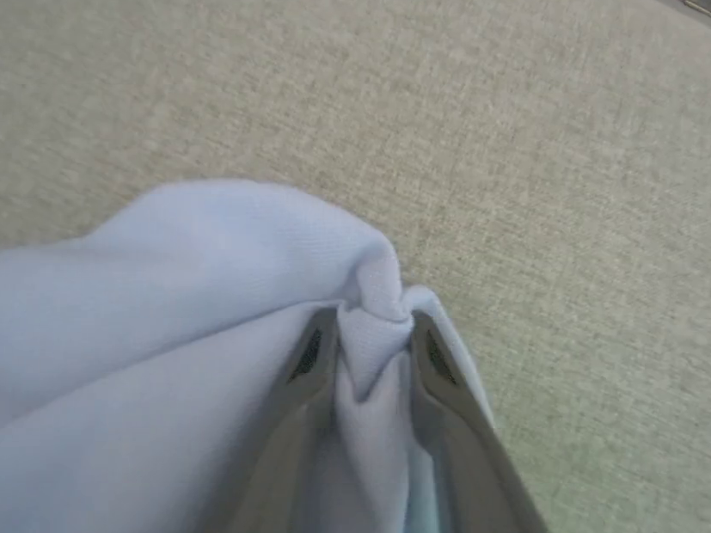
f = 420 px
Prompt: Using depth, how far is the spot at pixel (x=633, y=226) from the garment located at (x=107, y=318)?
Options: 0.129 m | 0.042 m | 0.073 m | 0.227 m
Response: 0.129 m

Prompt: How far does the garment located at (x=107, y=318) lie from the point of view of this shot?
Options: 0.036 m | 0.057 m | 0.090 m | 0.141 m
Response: 0.090 m

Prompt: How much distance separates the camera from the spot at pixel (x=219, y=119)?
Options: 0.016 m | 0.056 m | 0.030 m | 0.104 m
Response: 0.104 m

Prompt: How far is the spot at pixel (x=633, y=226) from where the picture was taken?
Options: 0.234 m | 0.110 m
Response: 0.110 m

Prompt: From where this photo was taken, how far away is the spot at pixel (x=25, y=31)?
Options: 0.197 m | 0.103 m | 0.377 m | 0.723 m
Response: 0.103 m

